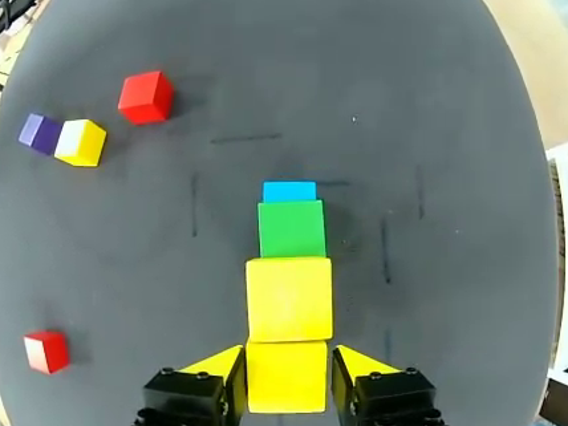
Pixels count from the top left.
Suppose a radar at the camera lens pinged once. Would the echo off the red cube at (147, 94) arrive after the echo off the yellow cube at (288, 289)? Yes
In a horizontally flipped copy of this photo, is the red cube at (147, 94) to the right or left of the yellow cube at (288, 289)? Right
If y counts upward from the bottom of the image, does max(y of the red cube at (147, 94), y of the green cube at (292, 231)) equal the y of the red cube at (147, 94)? Yes
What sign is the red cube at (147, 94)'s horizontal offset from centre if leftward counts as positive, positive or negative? Positive
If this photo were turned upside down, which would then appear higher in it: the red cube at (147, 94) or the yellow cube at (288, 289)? The yellow cube
